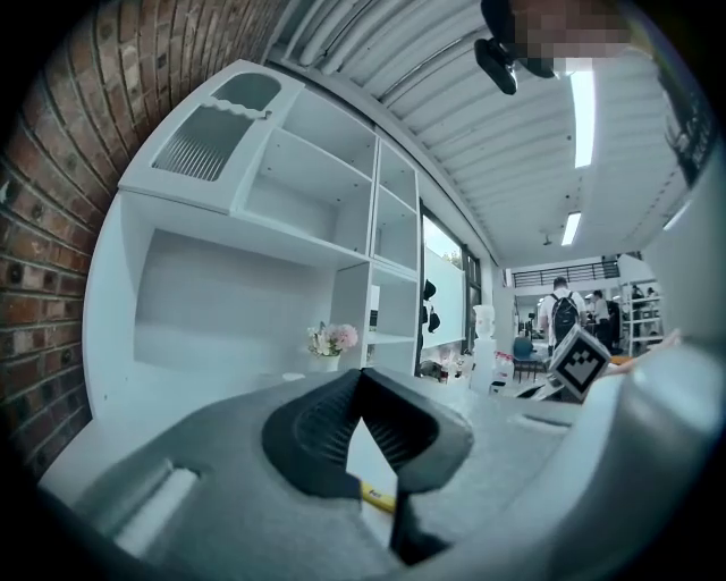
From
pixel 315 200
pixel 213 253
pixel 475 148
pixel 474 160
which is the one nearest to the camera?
pixel 213 253

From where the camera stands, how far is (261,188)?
56.6 centimetres

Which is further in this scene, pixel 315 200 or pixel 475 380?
pixel 475 380

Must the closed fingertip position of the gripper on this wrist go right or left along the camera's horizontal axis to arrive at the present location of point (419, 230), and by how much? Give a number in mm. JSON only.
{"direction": "right", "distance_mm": 264}

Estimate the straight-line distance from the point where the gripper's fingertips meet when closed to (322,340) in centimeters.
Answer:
35.2

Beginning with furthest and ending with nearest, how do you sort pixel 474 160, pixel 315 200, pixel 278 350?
1. pixel 474 160
2. pixel 315 200
3. pixel 278 350

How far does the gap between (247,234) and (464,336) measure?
3358 mm

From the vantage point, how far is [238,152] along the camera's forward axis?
0.973 feet

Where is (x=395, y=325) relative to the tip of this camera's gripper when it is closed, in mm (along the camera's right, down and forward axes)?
(147, 123, 641)

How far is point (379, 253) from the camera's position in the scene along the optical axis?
91.9 centimetres

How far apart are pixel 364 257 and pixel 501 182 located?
2568 mm

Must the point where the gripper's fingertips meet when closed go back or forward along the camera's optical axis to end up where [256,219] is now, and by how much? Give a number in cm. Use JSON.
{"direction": "forward", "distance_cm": 23.6}

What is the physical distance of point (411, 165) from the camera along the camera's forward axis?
791 mm

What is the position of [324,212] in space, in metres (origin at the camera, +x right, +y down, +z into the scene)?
(-0.164, -0.334, 0.736)

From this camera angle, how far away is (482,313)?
7.123 feet

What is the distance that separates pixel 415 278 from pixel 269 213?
25.40 inches

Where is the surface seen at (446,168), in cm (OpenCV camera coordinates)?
(106.8, -147.2, 176.2)

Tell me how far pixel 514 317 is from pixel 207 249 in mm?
4527

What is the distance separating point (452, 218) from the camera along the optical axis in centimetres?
234.5

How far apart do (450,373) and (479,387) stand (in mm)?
721

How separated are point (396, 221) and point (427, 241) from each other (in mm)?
1572

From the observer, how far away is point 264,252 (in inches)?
21.35

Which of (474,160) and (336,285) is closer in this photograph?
(336,285)

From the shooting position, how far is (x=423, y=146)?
1.482 m

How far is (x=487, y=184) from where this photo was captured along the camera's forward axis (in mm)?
1824

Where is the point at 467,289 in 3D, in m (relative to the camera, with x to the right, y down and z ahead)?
(1.987, 0.075, 2.876)

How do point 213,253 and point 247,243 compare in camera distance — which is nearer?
point 247,243
